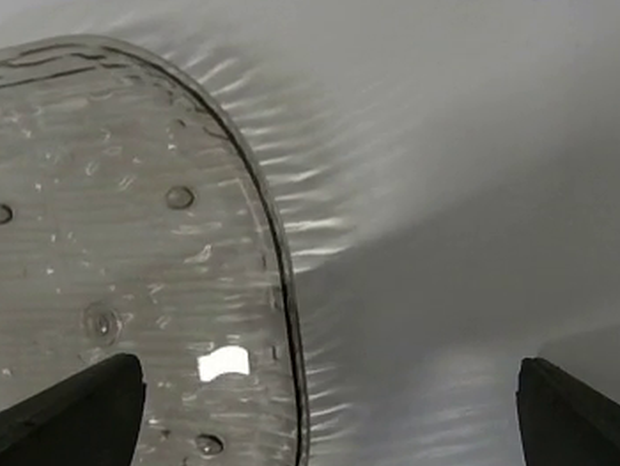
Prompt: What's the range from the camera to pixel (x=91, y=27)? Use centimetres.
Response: Roughly 18.5 cm from the viewpoint.

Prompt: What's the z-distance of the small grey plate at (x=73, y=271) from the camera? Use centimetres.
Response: 19.6 cm from the camera.

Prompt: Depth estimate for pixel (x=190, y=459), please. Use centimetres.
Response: It's 18.6 cm away.

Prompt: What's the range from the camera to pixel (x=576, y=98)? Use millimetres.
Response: Estimated at 136 mm.

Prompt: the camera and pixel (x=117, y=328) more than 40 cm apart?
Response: no

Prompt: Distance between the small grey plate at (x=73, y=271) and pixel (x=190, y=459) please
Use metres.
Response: About 0.061 m apart.

